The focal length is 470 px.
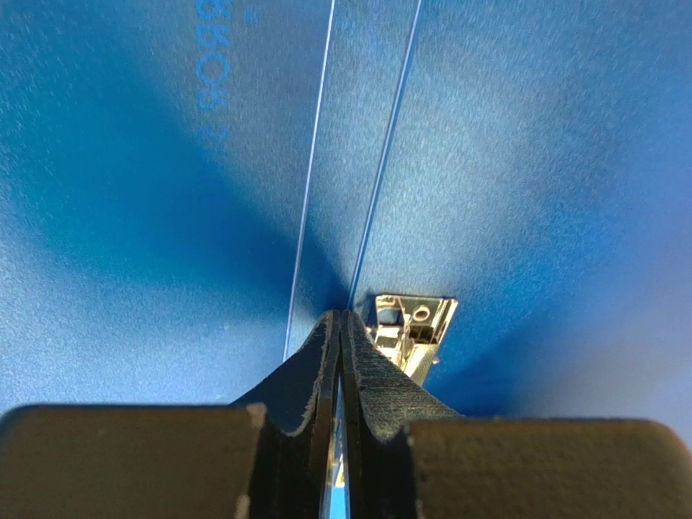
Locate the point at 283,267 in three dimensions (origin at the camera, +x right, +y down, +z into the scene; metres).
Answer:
(-0.018, 0.002, 0.134)

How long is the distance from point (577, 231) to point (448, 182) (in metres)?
0.050

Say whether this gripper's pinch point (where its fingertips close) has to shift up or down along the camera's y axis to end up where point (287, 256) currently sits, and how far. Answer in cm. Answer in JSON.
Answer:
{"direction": "up", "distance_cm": 2.1}

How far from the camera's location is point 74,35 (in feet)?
0.295

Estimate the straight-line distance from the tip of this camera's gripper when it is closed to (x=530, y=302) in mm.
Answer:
68

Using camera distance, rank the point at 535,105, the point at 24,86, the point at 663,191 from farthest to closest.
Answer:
1. the point at 663,191
2. the point at 535,105
3. the point at 24,86

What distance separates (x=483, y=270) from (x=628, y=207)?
0.048 m

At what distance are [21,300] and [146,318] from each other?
3.2 cm

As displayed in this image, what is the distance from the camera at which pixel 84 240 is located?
0.384ft

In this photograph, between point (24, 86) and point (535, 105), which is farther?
point (535, 105)

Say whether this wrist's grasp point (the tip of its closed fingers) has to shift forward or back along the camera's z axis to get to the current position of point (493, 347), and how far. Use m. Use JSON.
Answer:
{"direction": "forward", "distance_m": 0.026}

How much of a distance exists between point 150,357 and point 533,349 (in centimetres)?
13.8

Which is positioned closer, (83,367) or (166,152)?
(166,152)

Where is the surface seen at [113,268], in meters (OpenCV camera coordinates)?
(-0.062, 0.002, 0.124)

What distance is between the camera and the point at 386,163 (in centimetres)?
12.0

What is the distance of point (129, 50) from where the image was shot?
93mm

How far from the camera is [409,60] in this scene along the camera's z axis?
105 millimetres

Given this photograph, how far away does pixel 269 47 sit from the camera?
98 millimetres

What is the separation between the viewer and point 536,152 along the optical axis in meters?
0.126

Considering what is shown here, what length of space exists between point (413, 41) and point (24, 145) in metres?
0.088

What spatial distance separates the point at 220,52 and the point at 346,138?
0.034m

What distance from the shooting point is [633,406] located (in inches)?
8.76

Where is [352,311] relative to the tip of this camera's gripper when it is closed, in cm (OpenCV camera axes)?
(0.4, -0.4, 0.0)

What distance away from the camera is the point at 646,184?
0.140m

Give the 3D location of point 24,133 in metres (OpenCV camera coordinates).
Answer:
(-0.069, -0.027, 0.099)

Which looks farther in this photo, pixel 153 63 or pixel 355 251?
pixel 355 251

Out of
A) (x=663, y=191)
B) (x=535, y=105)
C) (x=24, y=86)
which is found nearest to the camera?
(x=24, y=86)
